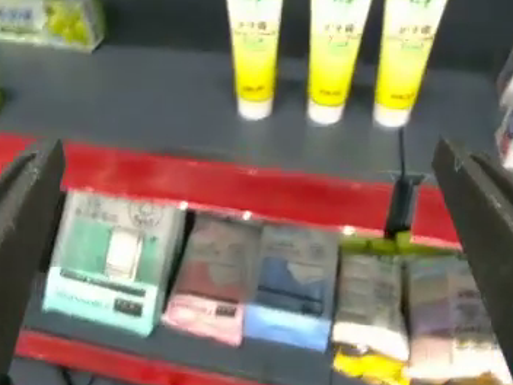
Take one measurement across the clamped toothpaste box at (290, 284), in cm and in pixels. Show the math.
True size ~ 10.8 cm
Edge pixels: (259, 278), (335, 293)
Apparent size = sqrt((335 - 259)**2 + (293 - 278)**2) = 77 px
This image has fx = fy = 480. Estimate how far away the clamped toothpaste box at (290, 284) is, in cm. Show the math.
Distance = focal length * true size / apparent size = 480 * 10.8 / 77 = 67.3 cm
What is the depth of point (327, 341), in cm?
65.3
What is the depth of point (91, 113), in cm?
40.2
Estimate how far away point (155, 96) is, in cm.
41.4
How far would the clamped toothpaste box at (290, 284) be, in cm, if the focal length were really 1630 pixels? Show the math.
Distance = focal length * true size / apparent size = 1630 * 10.8 / 77 = 228.6 cm
